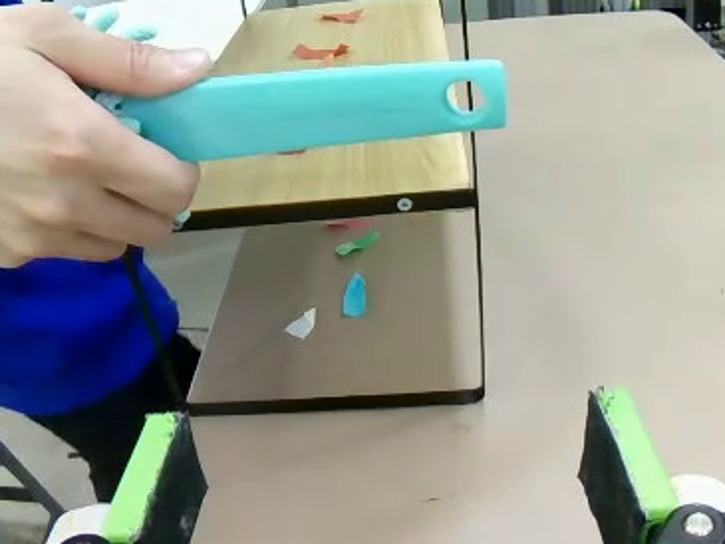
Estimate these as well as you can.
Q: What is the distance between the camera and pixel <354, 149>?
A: about 419 millimetres
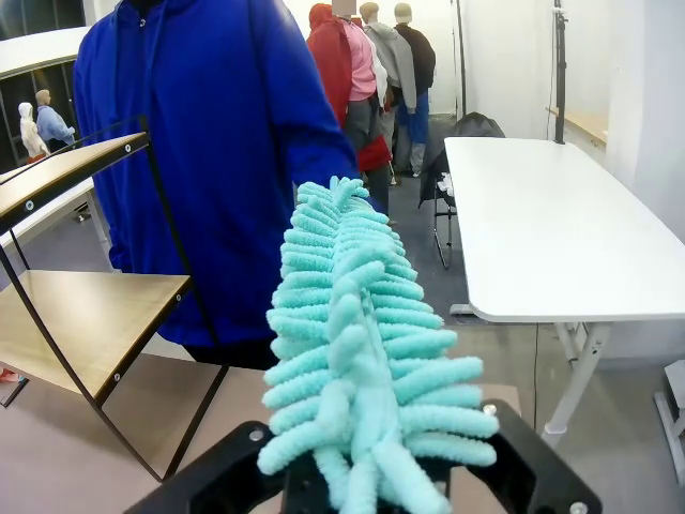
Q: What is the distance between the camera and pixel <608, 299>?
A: about 568 millimetres
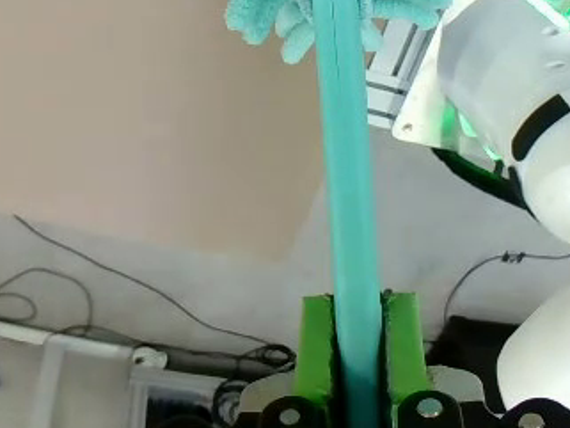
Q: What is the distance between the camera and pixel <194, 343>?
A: about 2004 millimetres
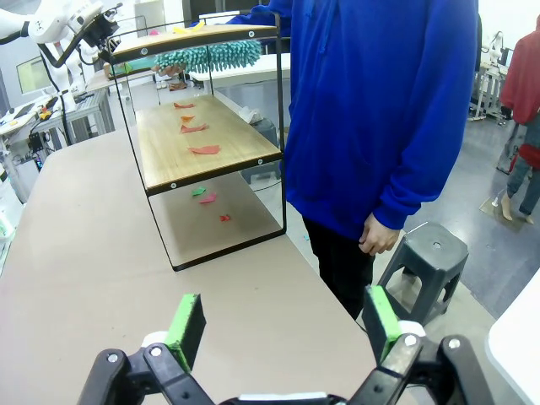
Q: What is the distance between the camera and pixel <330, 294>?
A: about 438 millimetres
